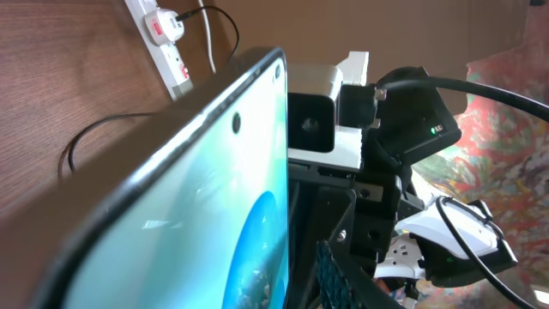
Give the range difference of pixel column 203, row 31 relative to pixel column 154, row 14.
A. 4.9 inches
B. 10.2 inches
-> B
Tell me the distance between the camera and pixel column 317, row 70.
A. 10.4 inches
B. 1.4 inches
C. 5.3 inches
D. 2.7 inches
-> C
Measure the straight-line distance from pixel column 398, row 100 to pixel column 154, row 14.
A. 51.0 inches
B. 15.4 inches
C. 92.7 inches
D. 28.1 inches
-> B
Please tell me whether pixel column 398, row 100 or pixel column 477, row 57 is farther from the camera.
A. pixel column 477, row 57
B. pixel column 398, row 100
-> A
whats closer to the camera pixel column 437, row 32 or pixel column 162, row 49
A. pixel column 162, row 49
B. pixel column 437, row 32
-> A
